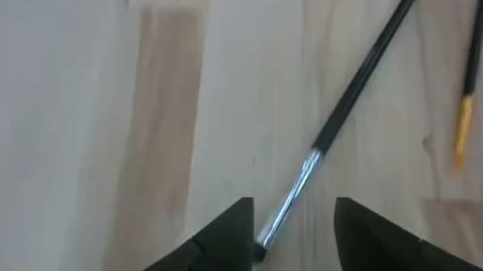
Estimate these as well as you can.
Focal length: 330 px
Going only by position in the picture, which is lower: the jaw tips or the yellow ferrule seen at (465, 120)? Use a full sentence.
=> The jaw tips are lower in the picture.
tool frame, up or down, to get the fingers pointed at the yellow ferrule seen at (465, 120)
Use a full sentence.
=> To aim directly at the yellow ferrule seen at (465, 120), the end effector must shift, in its own frame, up.
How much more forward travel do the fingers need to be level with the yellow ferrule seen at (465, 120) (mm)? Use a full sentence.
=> The along-axis distance from the fingertips to the yellow ferrule seen at (465, 120) works out to 41 millimetres.
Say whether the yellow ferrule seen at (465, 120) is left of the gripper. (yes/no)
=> No.
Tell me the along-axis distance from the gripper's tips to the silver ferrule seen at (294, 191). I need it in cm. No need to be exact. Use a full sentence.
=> The approach-axis offset between the TCP and the silver ferrule seen at (294, 191) is 2 centimetres.
